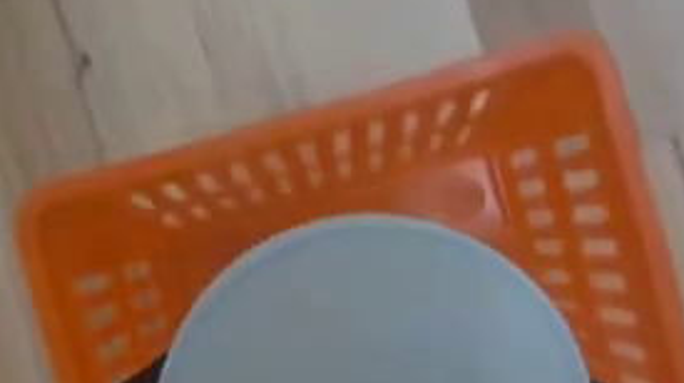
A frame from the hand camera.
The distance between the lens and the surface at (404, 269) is 8.3 cm.
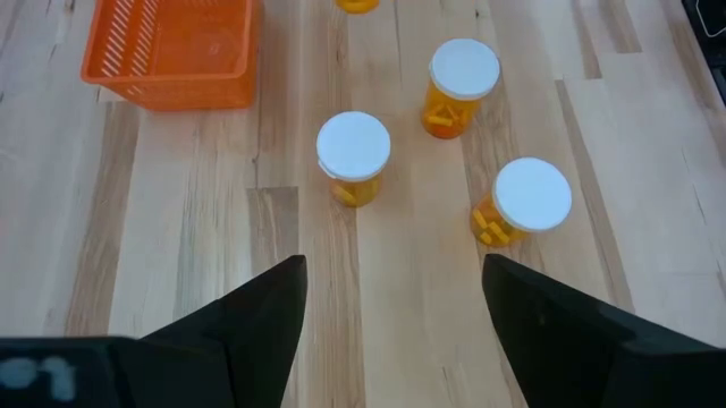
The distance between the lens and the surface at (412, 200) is 28.1 cm.
